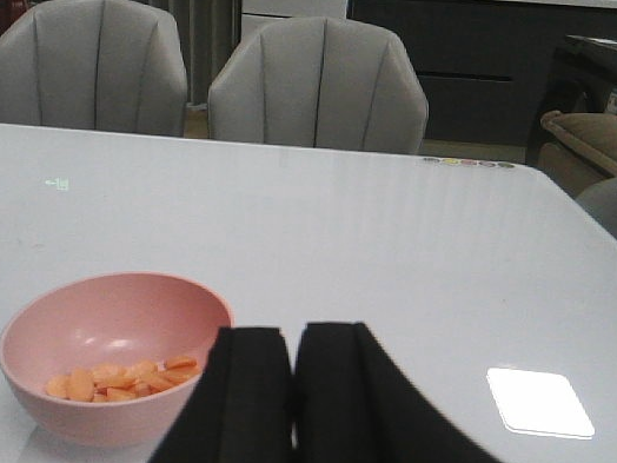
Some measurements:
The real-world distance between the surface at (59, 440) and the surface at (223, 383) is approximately 29.7 cm.
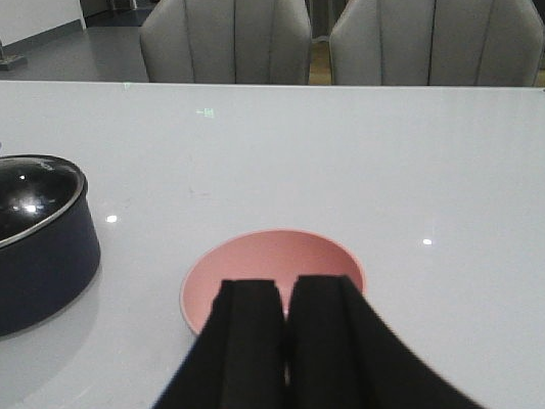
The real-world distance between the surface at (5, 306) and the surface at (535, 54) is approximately 107.8 cm.
